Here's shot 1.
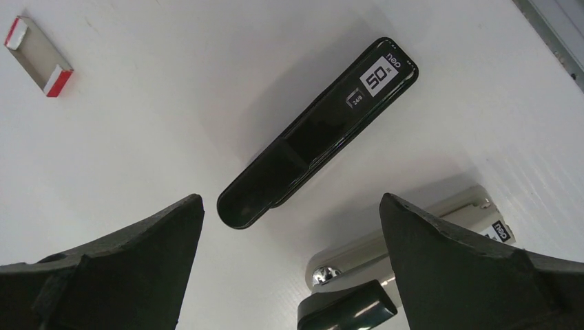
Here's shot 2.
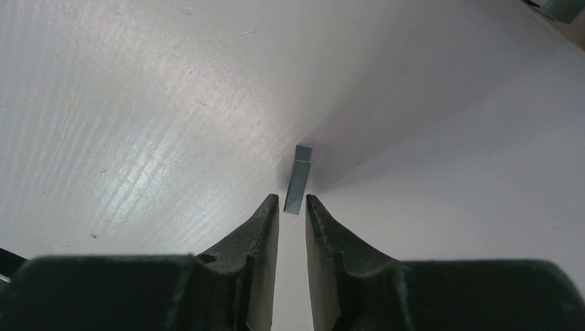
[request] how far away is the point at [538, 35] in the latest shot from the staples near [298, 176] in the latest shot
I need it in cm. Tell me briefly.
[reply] Around 10.6 centimeters.
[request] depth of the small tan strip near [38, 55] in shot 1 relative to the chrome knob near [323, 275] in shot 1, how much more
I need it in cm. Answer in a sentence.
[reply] The small tan strip near [38, 55] in shot 1 is farther by 4.5 centimeters.
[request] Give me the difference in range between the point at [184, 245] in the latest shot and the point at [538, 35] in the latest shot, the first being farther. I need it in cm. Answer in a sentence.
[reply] My estimate is 8.9 centimeters.
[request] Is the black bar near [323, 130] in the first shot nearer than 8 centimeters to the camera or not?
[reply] No
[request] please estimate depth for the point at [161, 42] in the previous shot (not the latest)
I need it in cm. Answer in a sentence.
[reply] The camera is 24.2 centimeters from the point at [161, 42] in the previous shot (not the latest).
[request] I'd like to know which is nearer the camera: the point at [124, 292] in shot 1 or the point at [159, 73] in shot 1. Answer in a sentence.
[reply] The point at [124, 292] in shot 1 is closer.
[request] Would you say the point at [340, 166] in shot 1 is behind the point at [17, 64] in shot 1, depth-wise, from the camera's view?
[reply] No
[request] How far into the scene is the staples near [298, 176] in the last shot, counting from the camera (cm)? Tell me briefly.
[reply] 14.3 centimeters from the camera.
